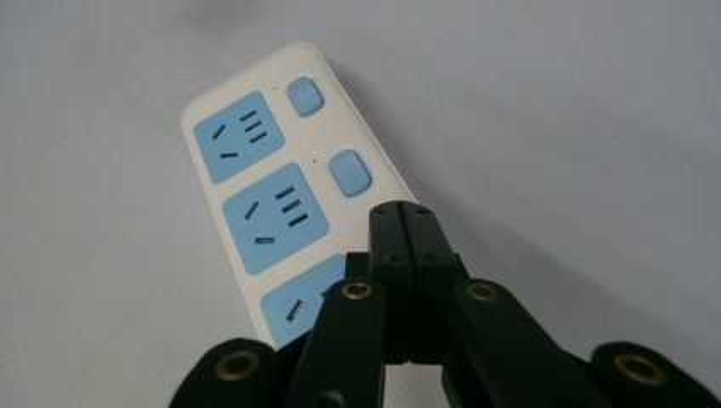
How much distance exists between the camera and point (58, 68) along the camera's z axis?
0.24 metres

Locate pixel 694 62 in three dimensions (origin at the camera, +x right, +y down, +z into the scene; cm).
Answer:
(13.9, -5.9, 15.3)

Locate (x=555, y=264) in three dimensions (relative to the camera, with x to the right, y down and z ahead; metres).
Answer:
(0.074, 0.023, 0.140)

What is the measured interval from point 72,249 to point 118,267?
3.3 centimetres

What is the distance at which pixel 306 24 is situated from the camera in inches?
8.15

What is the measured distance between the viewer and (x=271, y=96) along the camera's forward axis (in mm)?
158

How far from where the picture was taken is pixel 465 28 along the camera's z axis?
184 mm

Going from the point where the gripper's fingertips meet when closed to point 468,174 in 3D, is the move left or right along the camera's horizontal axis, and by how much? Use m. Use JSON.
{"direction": "right", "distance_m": 0.038}

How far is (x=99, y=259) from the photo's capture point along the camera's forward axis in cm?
18.2

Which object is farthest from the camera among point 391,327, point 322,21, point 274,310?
point 322,21

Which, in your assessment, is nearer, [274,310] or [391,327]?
[391,327]

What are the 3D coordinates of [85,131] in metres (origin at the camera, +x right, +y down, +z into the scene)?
(-0.161, -0.042, 0.215)

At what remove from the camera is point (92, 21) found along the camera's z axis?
250 mm

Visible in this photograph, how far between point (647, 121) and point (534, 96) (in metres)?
0.04

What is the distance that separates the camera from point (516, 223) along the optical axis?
0.15 m

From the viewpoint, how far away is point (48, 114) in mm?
227

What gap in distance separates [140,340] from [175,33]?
0.18 meters

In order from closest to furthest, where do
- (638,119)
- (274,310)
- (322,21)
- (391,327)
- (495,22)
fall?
(391,327) < (274,310) < (638,119) < (495,22) < (322,21)

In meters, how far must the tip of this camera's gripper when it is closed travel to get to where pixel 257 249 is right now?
0.05

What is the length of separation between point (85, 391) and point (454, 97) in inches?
8.30

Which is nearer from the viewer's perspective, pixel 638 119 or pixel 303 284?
pixel 303 284

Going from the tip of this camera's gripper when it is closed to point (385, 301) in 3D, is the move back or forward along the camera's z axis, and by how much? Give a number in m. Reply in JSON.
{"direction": "back", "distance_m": 0.044}

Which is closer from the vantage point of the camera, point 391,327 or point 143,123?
point 391,327

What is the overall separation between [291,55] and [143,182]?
10.4cm

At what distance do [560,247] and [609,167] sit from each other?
0.04 meters

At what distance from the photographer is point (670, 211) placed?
136 mm

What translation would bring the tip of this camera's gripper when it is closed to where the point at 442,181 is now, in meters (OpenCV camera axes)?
(0.027, -0.016, 0.048)
